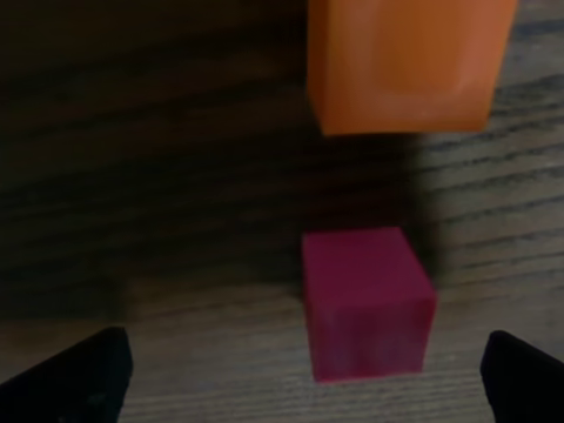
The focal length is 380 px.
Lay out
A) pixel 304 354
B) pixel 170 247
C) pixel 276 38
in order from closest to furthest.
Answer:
pixel 276 38, pixel 170 247, pixel 304 354

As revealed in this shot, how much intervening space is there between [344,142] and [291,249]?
0.03 meters

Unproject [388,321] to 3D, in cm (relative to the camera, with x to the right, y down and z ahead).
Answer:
(2.2, 2.2, 7.7)

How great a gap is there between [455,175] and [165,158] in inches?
2.67

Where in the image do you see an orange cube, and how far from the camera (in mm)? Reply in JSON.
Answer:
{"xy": [410, 64], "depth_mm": 51}

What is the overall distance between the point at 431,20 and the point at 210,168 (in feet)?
0.18

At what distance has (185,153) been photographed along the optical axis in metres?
0.08

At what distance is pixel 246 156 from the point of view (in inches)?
3.35

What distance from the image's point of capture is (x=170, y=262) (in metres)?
0.10

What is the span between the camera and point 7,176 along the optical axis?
85 millimetres

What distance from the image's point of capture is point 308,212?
93mm

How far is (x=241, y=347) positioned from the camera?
117 mm

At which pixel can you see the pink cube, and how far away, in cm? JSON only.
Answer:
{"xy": [368, 301], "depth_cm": 7.5}

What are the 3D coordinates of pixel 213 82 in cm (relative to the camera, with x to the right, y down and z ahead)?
(-1.4, -2.6, 7.7)

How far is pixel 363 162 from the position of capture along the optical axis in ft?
0.29

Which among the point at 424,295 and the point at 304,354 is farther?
the point at 304,354

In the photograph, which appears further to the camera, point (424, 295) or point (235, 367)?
point (235, 367)

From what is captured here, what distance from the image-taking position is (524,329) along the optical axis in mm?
121
